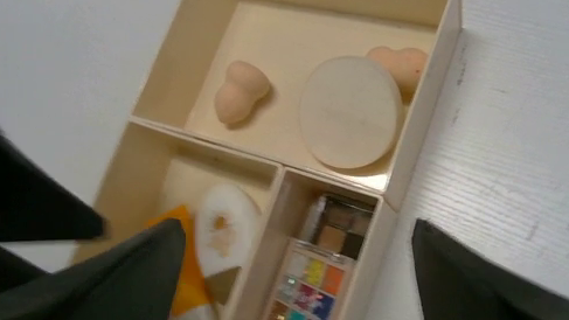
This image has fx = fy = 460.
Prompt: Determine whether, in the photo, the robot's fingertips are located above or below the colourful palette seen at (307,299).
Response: above

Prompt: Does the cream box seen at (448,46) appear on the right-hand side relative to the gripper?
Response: yep

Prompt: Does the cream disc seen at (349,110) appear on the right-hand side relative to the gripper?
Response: yep

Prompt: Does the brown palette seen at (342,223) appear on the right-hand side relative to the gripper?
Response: yep

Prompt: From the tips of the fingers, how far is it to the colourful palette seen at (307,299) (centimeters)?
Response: about 17.8 cm

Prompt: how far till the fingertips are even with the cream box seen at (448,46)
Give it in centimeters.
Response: about 21.4 cm

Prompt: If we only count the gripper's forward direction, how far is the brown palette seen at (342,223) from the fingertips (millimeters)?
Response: about 111 mm

